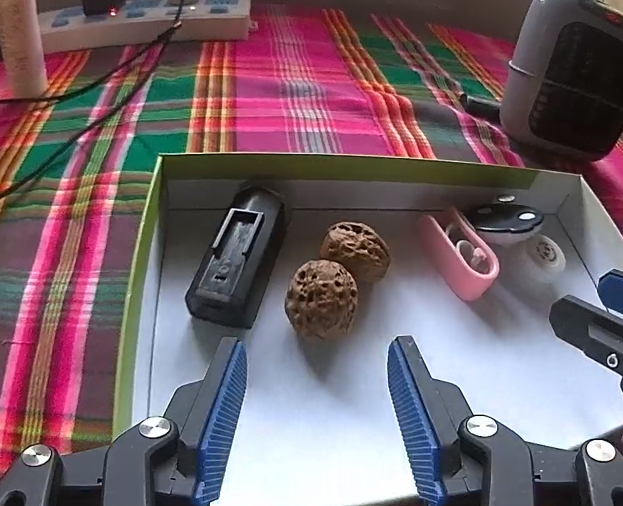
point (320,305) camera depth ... 14.6 centimetres
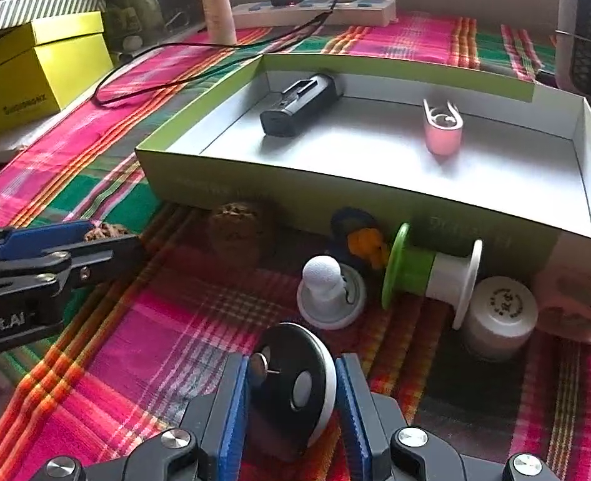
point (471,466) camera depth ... 6.8 centimetres
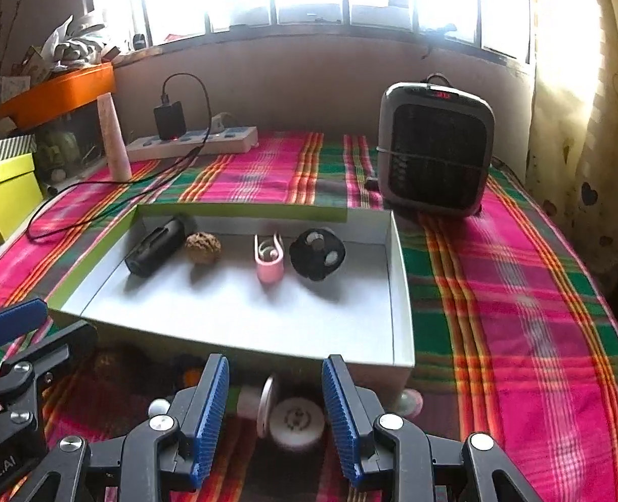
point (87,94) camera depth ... 43.9 centimetres
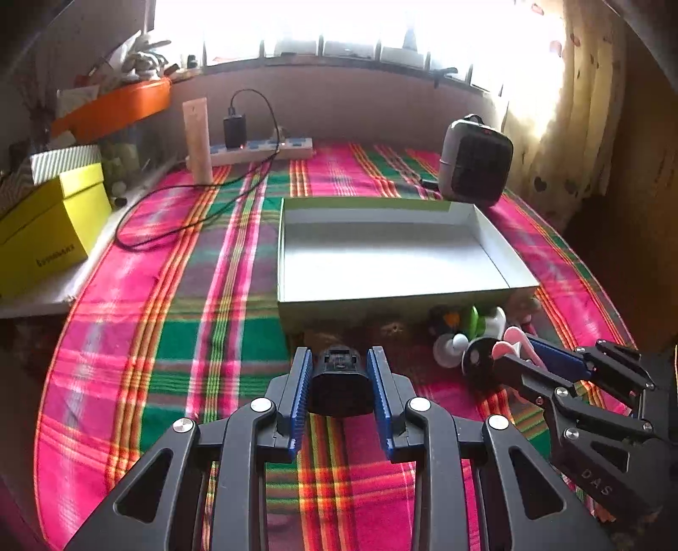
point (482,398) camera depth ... 16.2 centimetres
